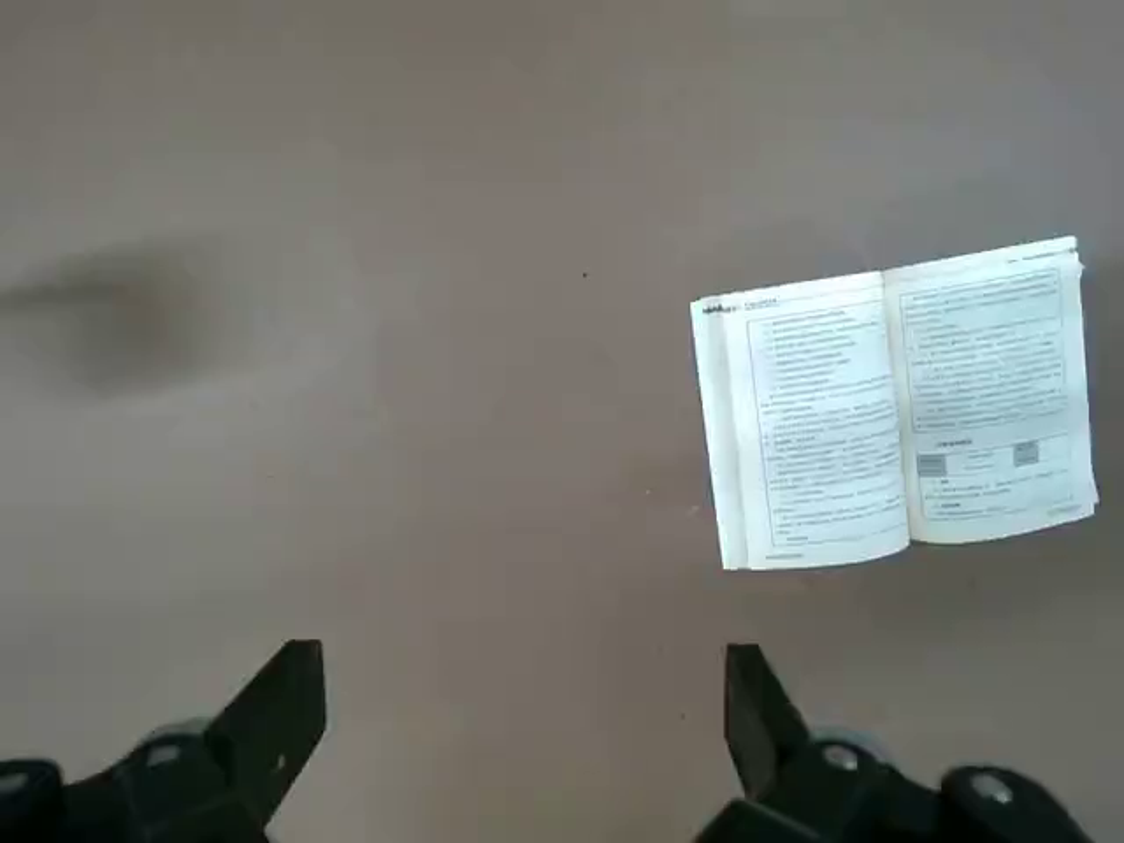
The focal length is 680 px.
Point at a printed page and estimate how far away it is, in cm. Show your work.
Pixel: (794, 359)
Endpoints: (785, 287), (818, 564)
Apparent size = sqrt((818 - 785)^2 + (564 - 287)^2) = 279 px
True size: about 23.5 cm
Depth = focal length * true size / apparent size = 680 * 23.5 / 279 = 57.3 cm
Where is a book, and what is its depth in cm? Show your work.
Pixel: (891, 408)
Endpoints: (706, 442), (1085, 379)
Apparent size = sqrt((1085 - 706)^2 + (442 - 379)^2) = 384 px
True size: about 34.4 cm
Depth = focal length * true size / apparent size = 680 * 34.4 / 384 = 60.9 cm
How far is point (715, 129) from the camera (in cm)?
56.2
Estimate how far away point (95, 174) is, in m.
0.547
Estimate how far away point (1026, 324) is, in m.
0.576
